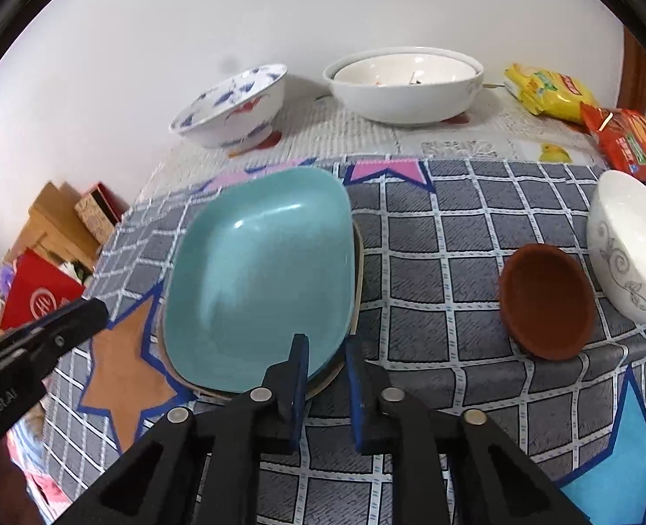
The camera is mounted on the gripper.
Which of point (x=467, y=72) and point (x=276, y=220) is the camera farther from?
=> point (x=467, y=72)
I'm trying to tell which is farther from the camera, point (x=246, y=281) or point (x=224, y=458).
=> point (x=246, y=281)
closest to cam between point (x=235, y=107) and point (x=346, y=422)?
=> point (x=346, y=422)
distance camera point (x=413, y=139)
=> approximately 24.6 centimetres
